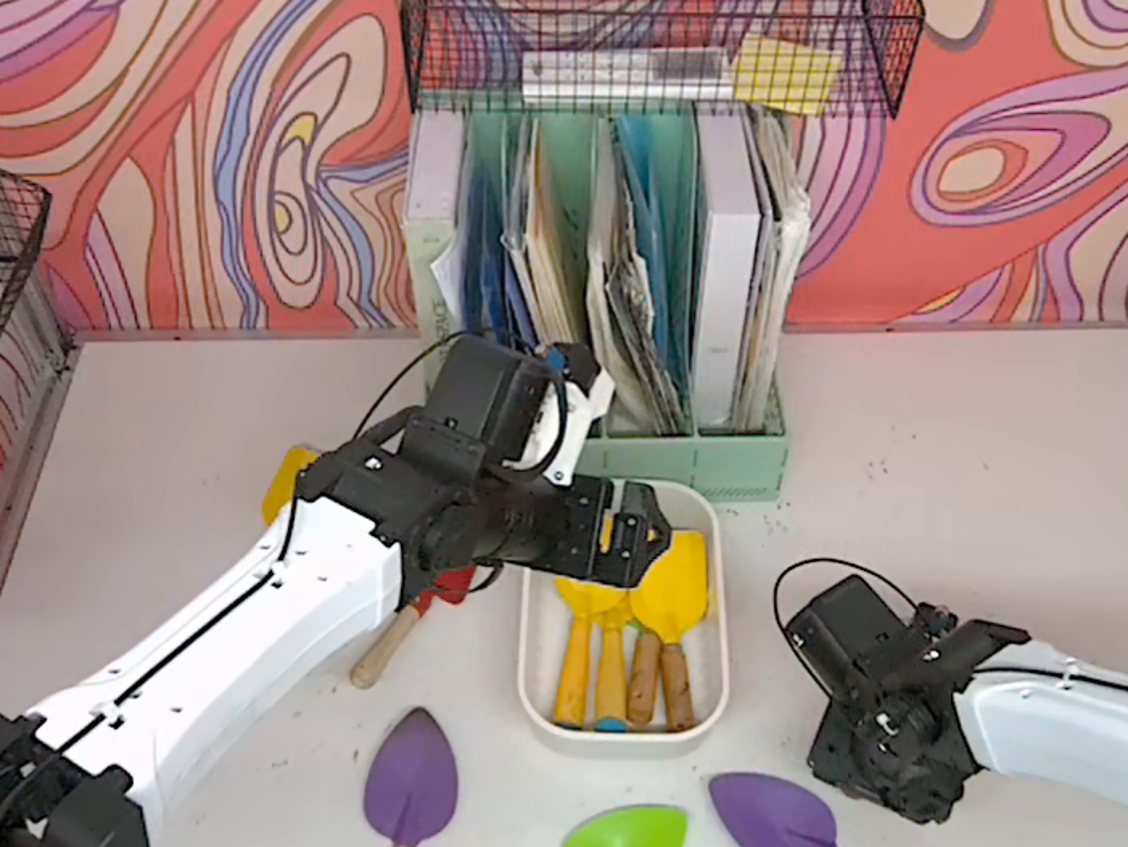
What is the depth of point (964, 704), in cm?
63.6
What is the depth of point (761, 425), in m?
1.13
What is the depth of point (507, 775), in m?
0.93
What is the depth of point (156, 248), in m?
1.19
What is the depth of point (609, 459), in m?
1.04
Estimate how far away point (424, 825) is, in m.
0.90
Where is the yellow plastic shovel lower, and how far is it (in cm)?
(572, 677), 96.0 cm
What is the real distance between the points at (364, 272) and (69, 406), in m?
0.32
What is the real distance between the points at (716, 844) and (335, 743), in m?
0.31
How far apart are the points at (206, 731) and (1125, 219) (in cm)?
104.0
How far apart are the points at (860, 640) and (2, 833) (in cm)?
49.1
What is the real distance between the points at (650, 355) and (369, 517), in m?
0.48
